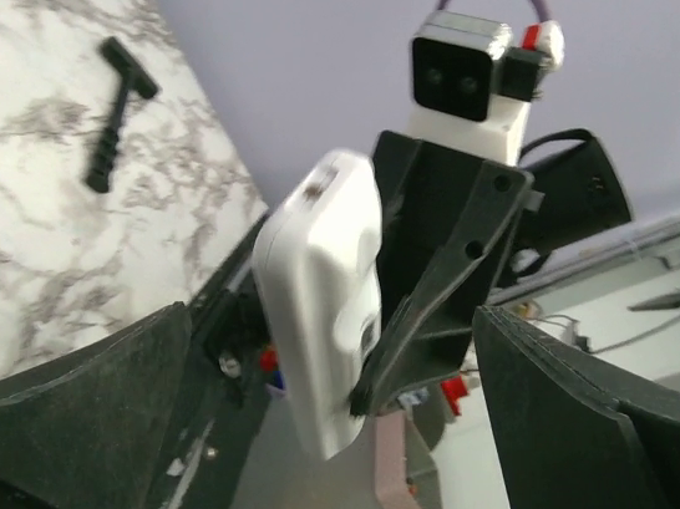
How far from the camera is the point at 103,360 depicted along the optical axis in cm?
10.1

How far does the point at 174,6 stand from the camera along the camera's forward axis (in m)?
0.73

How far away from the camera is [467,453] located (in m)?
2.10

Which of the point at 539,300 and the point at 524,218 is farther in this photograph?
the point at 539,300

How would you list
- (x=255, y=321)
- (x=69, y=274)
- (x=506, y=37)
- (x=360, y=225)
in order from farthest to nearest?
1. (x=255, y=321)
2. (x=69, y=274)
3. (x=506, y=37)
4. (x=360, y=225)

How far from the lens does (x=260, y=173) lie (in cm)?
81.7

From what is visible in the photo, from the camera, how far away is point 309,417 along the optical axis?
166mm

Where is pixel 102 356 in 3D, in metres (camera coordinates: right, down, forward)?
(-0.050, 0.021, 0.104)

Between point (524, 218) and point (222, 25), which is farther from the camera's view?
point (222, 25)

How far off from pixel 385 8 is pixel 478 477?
188.2 centimetres

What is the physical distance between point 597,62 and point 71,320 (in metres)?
0.74

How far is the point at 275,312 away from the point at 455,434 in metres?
2.29

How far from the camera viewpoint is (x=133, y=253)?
451 millimetres

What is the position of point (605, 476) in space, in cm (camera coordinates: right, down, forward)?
(4.1, 3.4, 7.2)

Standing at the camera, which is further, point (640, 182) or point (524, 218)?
point (640, 182)

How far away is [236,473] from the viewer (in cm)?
45.5

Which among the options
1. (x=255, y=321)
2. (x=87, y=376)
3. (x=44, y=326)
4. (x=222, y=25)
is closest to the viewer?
(x=87, y=376)

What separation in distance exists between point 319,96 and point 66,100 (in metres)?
0.39

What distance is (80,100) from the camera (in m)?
0.47

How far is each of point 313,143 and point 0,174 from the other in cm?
49.6

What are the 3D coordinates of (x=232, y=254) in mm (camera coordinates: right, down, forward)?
(-137, 0, 626)

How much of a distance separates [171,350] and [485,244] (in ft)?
0.43

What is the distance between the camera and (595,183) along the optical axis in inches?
10.65
